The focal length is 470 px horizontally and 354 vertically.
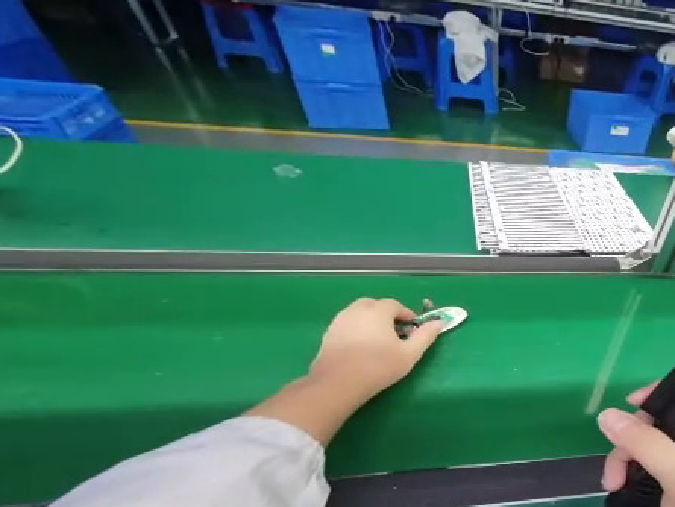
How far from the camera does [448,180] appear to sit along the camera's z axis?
50.34 inches

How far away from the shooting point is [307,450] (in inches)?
11.66

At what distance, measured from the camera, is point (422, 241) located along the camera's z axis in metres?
1.38

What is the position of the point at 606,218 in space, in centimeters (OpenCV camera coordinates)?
(34.8, -8.8, 63.3)

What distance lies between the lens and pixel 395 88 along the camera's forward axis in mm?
3545

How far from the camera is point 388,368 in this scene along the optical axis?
1.305 ft

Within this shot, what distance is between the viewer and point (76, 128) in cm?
220.9

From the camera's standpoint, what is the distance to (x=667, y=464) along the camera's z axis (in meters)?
0.15

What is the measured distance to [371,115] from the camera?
294.3 cm

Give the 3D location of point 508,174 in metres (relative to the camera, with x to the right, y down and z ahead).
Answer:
(0.252, -0.180, 0.800)

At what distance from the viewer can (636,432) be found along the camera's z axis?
0.17 meters
